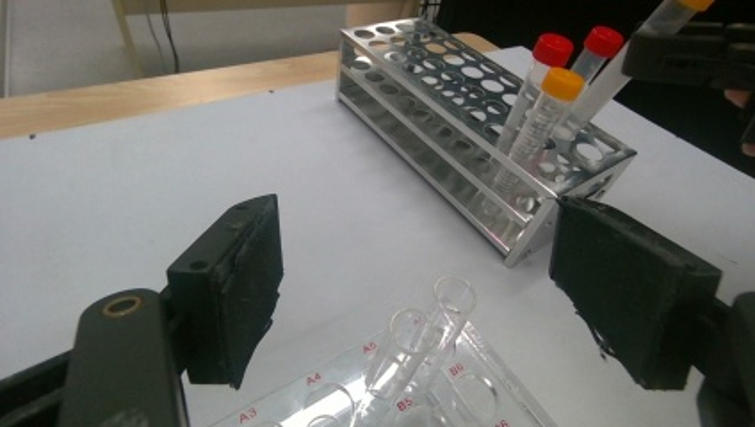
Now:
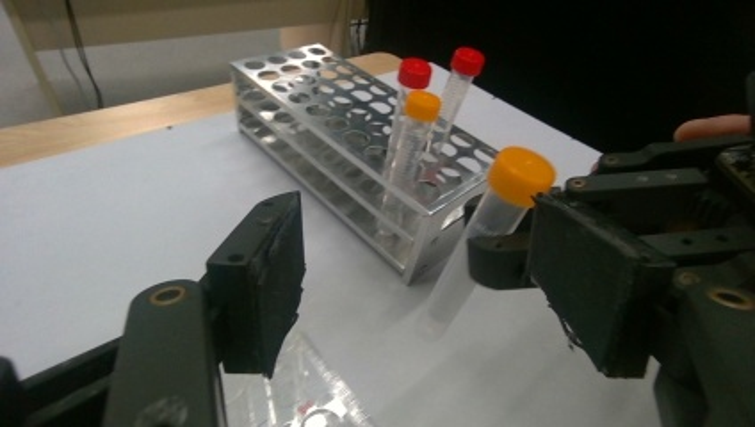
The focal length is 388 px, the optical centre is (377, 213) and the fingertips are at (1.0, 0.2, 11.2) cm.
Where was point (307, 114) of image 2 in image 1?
[419, 86]
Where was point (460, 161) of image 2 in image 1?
[579, 146]
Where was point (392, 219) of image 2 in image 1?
[503, 199]
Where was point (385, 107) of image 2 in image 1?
[497, 86]
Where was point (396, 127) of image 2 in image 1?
[519, 105]
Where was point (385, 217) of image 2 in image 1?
[496, 196]
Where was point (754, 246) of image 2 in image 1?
out of view
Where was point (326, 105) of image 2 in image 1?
[439, 79]
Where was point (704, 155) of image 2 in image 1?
out of view
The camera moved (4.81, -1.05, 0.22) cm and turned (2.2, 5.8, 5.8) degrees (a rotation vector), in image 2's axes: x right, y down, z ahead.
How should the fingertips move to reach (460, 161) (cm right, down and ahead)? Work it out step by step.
In image 1: (579, 146)
Lens distortion: small
With the camera's turn undone = (579, 146) rotated by (-2.2, -5.8, -5.8) degrees = (524, 147)
Disparity in x = 524 - 460 = 64 px
Pixels from centre = 524 - 377 = 147 px
Depth = (focal length × move right - pixels from centre × move ahead) / disparity = (388 × 4.81 - 147 × 0.22) / 64 = (1866.28 - 32.34) / 64 = 1833.94 / 64 = 28.7 cm
Right of the camera = (x - centre x) × depth / focal length = (460 - 377) × 28.7 / 388 = 6.1 cm
Down from the camera = (y - centre y) × depth / focal length = (161 - 213) × 28.7 / 388 = -3.8 cm
Offset = (right, down, depth) - fingertips = (6.1, -3.8, 28.7) - (1.0, 0.2, 11.2) = (5.1, -4.0, 17.5) cm
Between the fingers? no
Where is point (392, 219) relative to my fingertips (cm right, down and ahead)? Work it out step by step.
In image 1: (503, 199)
Lens distortion: small
With the camera's turn undone = (503, 199) rotated by (-2.2, -5.8, -5.8) degrees = (460, 204)
Disparity in x = 460 - 392 = 68 px
Pixels from centre = 460 - 377 = 83 px
Depth = (focal length × move right - pixels from centre × move ahead) / disparity = (388 × 4.81 - 83 × 0.22) / 68 = (1866.28 - 18.26) / 68 = 1848.02 / 68 = 27.2 cm
Right of the camera = (x - centre x) × depth / focal length = (392 - 377) × 27.2 / 388 = 1.1 cm
Down from the camera = (y - centre y) × depth / focal length = (219 - 213) × 27.2 / 388 = 0.4 cm
Offset = (right, down, depth) - fingertips = (1.1, 0.4, 27.2) - (1.0, 0.2, 11.2) = (0.1, 0.2, 16.0) cm
Between the fingers? no
